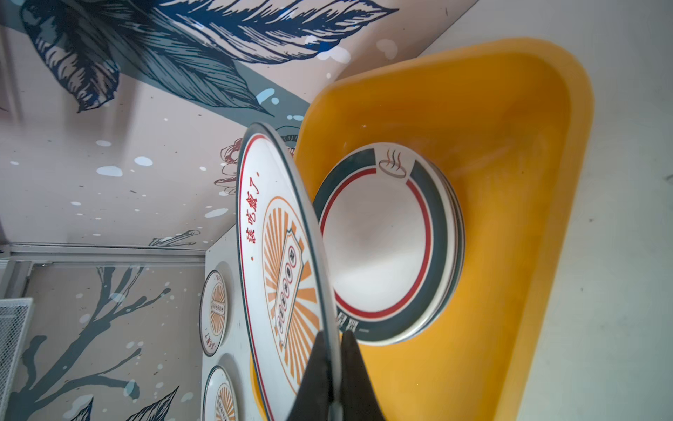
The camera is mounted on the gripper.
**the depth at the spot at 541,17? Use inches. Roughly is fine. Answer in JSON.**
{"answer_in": 7}

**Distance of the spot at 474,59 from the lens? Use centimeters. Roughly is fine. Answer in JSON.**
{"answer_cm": 15}

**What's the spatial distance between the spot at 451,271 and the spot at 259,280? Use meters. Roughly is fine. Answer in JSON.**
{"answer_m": 0.15}

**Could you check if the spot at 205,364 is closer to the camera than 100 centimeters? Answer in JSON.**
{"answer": true}

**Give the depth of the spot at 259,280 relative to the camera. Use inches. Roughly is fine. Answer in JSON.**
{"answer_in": 8}

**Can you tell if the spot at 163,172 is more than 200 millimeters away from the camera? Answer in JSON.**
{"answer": true}

